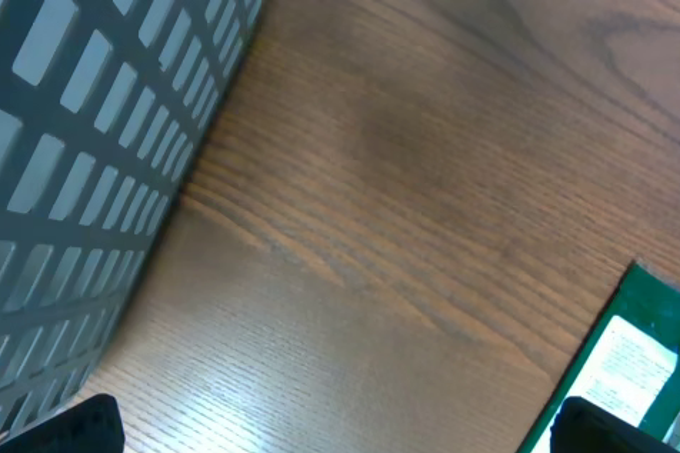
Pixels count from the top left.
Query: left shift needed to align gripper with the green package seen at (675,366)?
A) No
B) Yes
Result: A)
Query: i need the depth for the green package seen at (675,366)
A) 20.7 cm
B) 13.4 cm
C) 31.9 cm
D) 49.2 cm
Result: C)
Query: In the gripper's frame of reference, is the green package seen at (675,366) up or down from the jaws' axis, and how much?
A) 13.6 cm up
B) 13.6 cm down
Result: B)
